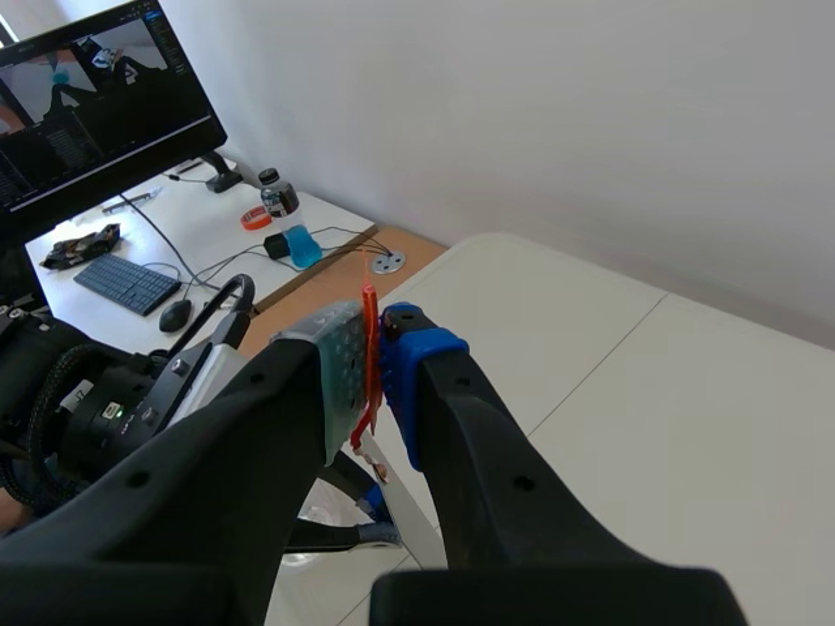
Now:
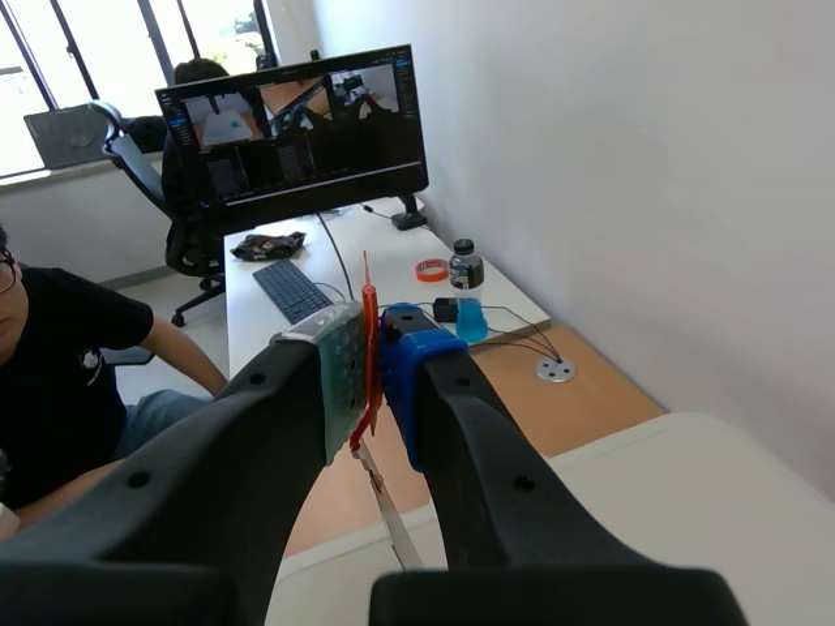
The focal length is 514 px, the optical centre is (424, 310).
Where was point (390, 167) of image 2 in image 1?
[181, 128]
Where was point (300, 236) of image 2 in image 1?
[114, 228]
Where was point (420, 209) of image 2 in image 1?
[233, 168]
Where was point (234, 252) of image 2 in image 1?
[44, 264]
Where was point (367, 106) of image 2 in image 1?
[131, 69]
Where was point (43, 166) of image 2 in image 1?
out of view
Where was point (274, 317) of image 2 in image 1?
[110, 309]
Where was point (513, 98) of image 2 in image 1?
[270, 23]
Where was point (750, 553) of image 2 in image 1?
[526, 311]
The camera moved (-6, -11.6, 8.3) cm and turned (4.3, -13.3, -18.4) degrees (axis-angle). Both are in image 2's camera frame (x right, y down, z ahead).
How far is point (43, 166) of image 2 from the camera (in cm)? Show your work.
Match in image 1: out of view, so can't triangulate
Estimated depth: about 290.4 cm
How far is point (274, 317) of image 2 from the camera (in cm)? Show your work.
Match in image 1: (110, 309)
Lens distortion: small
Without the rotation = (110, 309) rotated by (-4.3, 13.3, 18.4) degrees = (263, 274)
Disparity in y = 274 - 317 = -43 px
Pixels from centre = 274 - 310 = -36 px
Depth = (focal length * move down - pixels from centre * move ahead) / disparity = (514 * (-11.6) - (-36) * 8.3) / (-43) = (-5962.4 - (-298.8)) / (-43) = -5663.6 / (-43) = 131.7 cm
